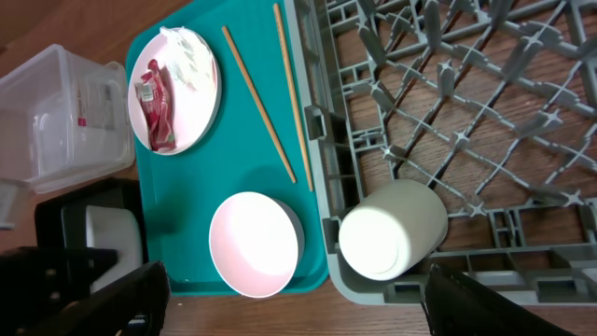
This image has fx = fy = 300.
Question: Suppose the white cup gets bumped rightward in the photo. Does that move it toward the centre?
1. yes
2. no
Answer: 2

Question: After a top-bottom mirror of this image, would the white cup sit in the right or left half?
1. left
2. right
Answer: 2

